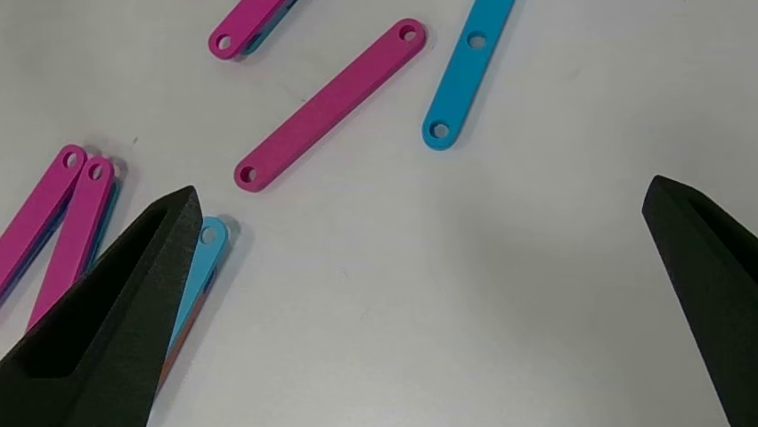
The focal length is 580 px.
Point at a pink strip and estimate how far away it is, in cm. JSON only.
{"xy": [387, 54], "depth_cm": 30.2}
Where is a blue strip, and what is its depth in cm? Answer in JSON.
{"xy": [443, 124], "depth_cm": 29.2}
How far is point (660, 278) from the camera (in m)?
0.258
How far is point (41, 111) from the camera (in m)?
0.358
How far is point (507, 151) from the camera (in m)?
0.286
